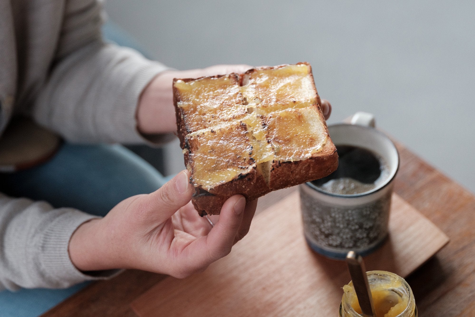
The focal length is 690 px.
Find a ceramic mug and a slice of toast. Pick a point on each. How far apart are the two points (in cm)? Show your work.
Ceramic mug: pixel (350, 210), depth ~ 56.1 cm
Slice of toast: pixel (251, 132), depth ~ 53.3 cm
Gap in the image plane ~ 10.1 cm
Depth gap = 56.1 - 53.3 = 2.8 cm
Total distance = sqrt(gap in the image plane**2 + depth gap**2) = sqrt(10.1**2 + 2.8**2) = 10.5 cm
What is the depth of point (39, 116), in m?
0.777
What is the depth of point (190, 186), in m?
0.514
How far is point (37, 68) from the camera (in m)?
0.744
